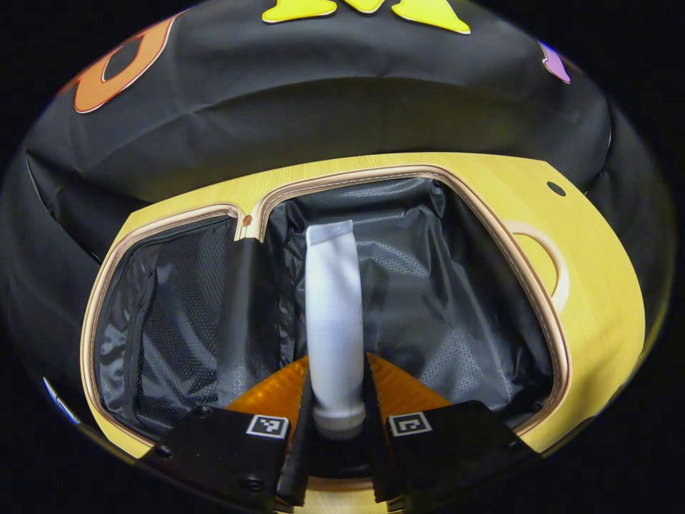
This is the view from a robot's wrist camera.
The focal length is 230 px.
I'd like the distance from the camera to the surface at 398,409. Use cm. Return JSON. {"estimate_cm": 6.9}
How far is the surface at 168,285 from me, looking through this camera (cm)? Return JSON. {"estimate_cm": 17.7}
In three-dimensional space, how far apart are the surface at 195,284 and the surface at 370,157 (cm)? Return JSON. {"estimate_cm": 33.4}
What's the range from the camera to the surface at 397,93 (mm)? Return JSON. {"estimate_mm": 246}
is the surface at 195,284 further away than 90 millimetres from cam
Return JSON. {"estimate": true}
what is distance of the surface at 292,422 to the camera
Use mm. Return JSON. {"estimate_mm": 62}
